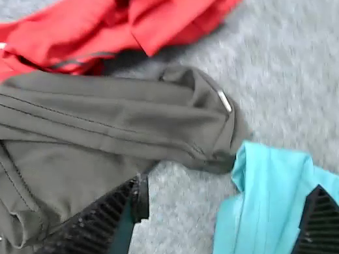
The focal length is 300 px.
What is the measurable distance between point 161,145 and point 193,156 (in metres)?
0.026

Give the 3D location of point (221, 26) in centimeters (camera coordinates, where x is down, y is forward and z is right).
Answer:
(-9.2, 27.7, 4.8)

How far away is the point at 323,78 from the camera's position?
27.4 cm

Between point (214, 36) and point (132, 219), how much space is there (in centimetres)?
20.3

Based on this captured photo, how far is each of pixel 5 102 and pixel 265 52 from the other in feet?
0.713

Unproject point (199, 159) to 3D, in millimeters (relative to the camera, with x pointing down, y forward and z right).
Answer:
(26, 231, 24)

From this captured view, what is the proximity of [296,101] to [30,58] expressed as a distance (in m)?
0.219

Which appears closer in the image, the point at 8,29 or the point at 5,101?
the point at 5,101

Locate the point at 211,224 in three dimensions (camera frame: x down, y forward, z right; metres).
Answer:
(0.078, 0.236, 0.034)

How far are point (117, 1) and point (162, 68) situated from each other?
0.060m

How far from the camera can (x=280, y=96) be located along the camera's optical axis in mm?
267

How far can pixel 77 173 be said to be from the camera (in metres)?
0.207

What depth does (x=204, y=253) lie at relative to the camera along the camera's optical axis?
0.756 ft

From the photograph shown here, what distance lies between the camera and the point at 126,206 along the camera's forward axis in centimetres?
11.2

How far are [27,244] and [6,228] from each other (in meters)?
0.017

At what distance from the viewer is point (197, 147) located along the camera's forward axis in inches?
9.00

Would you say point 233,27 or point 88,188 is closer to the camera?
point 88,188

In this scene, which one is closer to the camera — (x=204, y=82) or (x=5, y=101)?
(x=5, y=101)

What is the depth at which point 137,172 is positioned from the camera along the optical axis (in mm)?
226

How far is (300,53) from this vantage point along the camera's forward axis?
0.278 meters

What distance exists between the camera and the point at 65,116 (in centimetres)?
19.1
